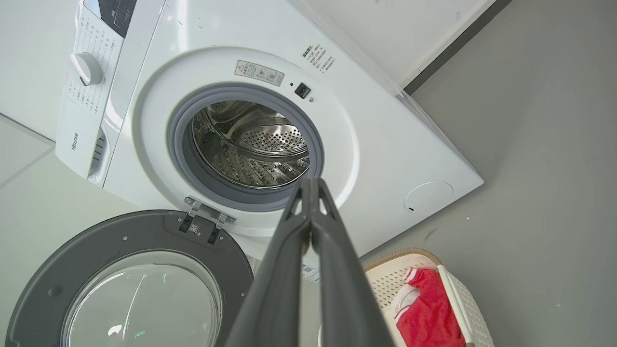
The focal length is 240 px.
extra camera distance the point at x=123, y=244 compared to the point at x=521, y=294 - 3.8 inches.
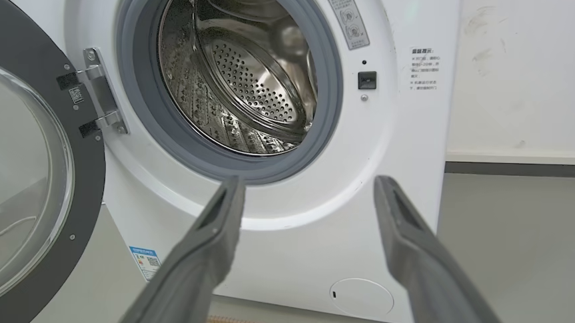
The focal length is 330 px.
extra camera distance the point at x=342, y=315 compared to the point at x=24, y=127 - 7.7 inches.
